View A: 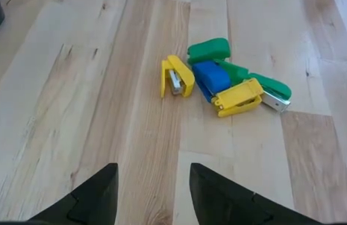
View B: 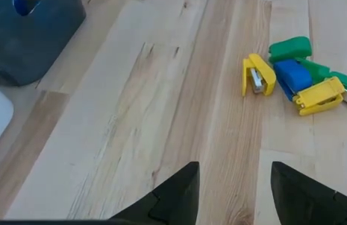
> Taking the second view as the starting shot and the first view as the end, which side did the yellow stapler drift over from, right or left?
right
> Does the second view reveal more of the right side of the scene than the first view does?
no
